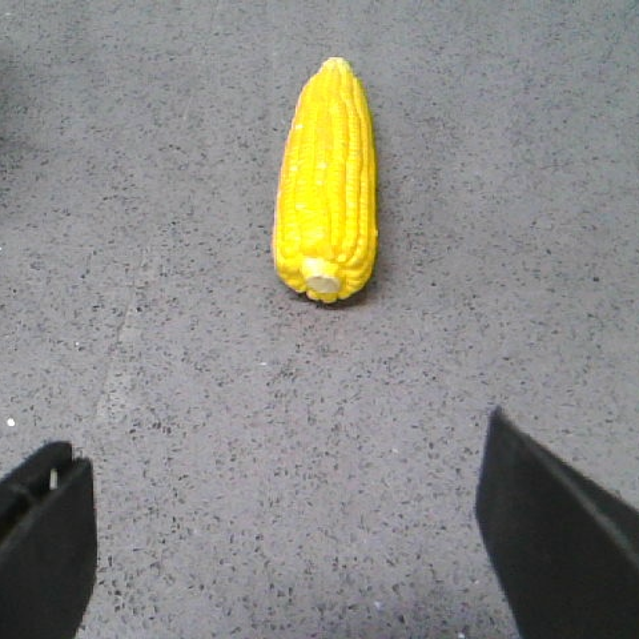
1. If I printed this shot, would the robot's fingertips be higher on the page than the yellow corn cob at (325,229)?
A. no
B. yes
A
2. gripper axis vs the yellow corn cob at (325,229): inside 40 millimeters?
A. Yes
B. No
A
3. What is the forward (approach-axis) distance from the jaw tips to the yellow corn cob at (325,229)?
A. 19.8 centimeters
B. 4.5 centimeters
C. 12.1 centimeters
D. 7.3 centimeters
A
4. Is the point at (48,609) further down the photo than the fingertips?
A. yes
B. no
A
